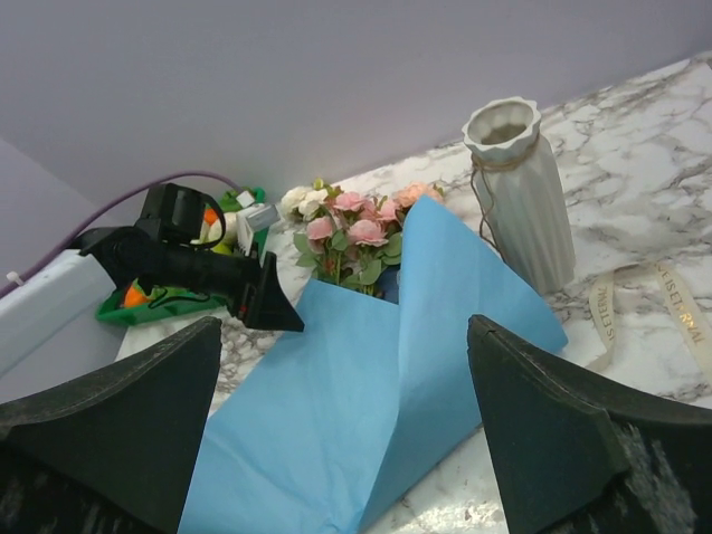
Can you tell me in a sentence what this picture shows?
A robot's gripper is held over a marble-patterned surface with a blue sheet, artificial-looking flowers, a white vase and some ribbon, while another robot arm reaches in from the left.

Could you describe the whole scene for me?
Two dark gripper fingers frame the bottom of the view, over a white marble-look surface where a light blue sheet is partly folded up. Behind the sheet are pink, peach and white flowers, with a pale vase and a lettered ribbon to the right. On the left, a white and black robot arm reaches in front of a green basket holding colourful items, against a plain greyish wall.

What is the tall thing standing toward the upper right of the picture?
It's a white ribbed vase with a wavy rim and twine tied around its neck.

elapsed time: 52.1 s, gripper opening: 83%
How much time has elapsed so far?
The elapsed time is 52.1 s.

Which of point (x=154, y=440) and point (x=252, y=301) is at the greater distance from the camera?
point (x=252, y=301)

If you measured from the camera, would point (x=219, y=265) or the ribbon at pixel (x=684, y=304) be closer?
the ribbon at pixel (x=684, y=304)

